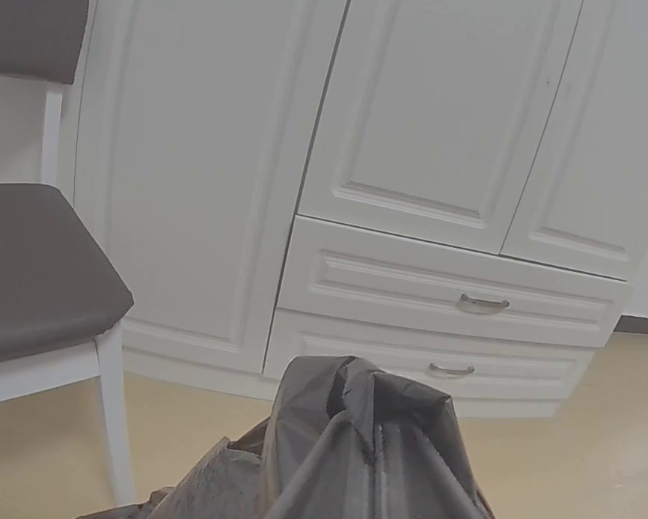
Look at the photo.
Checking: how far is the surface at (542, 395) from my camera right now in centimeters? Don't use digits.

eighty-nine centimetres

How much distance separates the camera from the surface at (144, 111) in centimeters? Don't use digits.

fifty-eight centimetres

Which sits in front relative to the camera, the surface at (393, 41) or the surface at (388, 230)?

the surface at (393, 41)

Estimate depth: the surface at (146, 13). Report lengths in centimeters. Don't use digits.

fifty-one centimetres

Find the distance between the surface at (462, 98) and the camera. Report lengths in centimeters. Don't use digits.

fifty-eight centimetres

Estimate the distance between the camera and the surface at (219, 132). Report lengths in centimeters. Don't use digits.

sixty centimetres

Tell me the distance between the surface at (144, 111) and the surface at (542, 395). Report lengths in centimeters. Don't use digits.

one hundred nine centimetres

